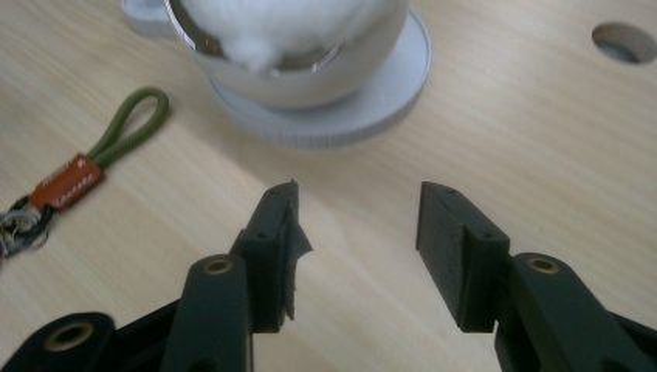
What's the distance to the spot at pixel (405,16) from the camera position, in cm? Its depth is about 18.0 cm.
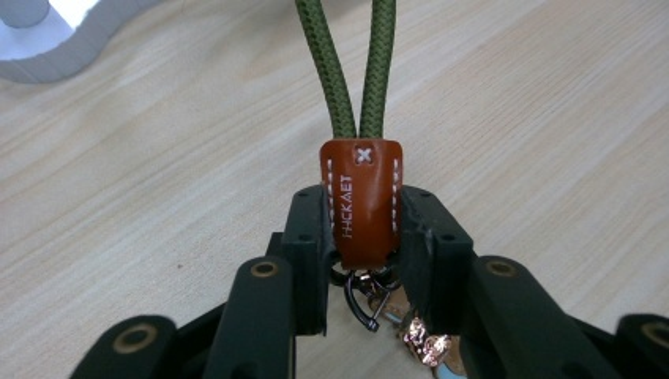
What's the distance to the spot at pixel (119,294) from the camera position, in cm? Its depth is about 13.2 cm.
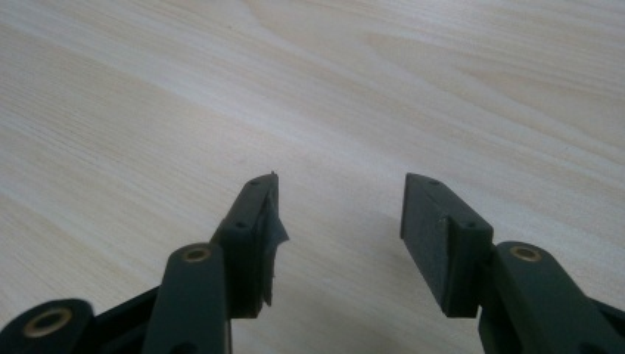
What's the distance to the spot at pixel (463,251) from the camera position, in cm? Its depth is about 6.8 cm.
